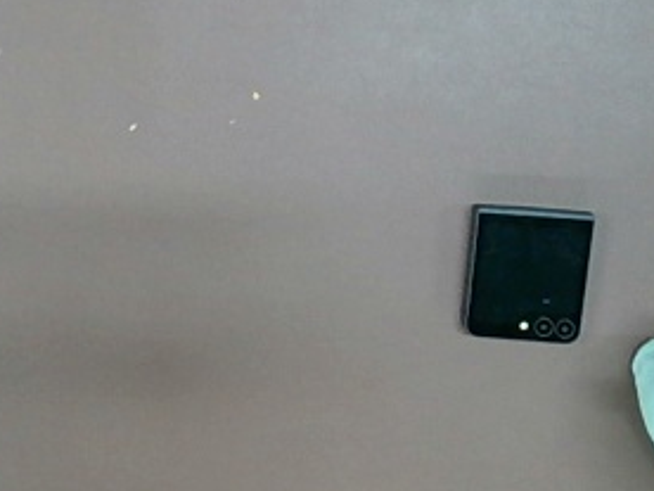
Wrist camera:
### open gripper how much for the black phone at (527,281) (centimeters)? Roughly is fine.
It's about 7 centimeters across.

